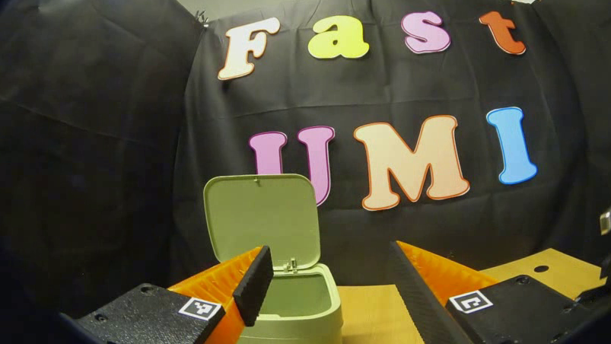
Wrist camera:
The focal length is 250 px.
d_depth(the point at [305, 17], the point at [408, 167]) - 5 inches
d_depth(the point at [471, 132], the point at [264, 258]) - 19 inches
d_depth(the point at [174, 62], the point at [504, 247]) - 8 inches
line length the point at [174, 62] to the point at [264, 258] - 38 inches
distance from camera to the point at [475, 284] - 3 inches
the point at [475, 284] to the point at [471, 132] dist - 29 inches
Distance (the point at [504, 247], the point at [305, 17]) - 49 inches
